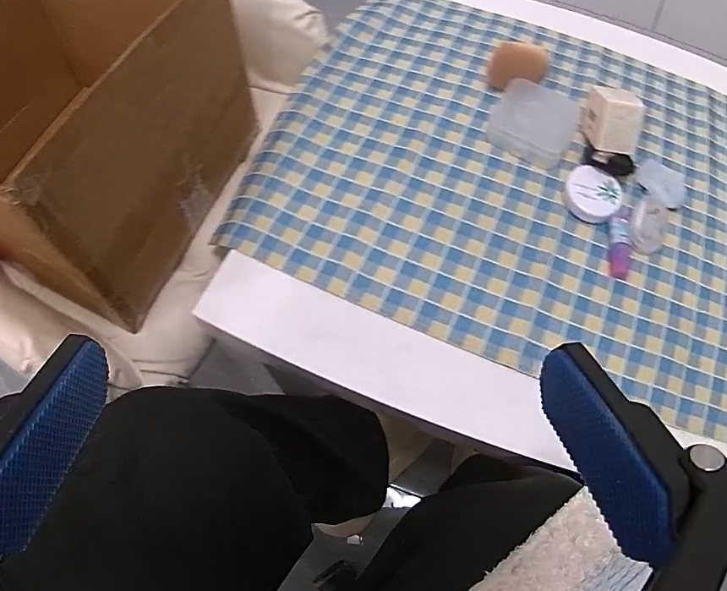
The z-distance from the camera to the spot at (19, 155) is 54.3 cm.
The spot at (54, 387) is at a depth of 8.5 cm.
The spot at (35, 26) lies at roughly 48.0 cm from the camera.
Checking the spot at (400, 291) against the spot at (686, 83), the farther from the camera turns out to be the spot at (686, 83).
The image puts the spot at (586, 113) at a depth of 46.9 cm.
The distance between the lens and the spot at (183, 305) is 48.0 cm.
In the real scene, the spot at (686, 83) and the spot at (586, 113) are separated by 19.4 cm, point to point.
